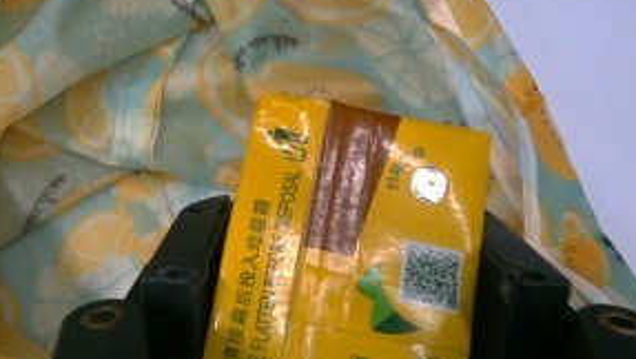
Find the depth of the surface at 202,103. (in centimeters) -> approx. 16.3 centimeters
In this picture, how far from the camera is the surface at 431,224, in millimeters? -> approx. 80 millimeters
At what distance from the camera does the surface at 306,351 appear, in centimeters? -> approx. 7.4 centimeters
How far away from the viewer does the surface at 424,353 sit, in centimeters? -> approx. 7.6 centimeters
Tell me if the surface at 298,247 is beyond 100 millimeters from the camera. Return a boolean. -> false
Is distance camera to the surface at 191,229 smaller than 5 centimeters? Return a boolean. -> false
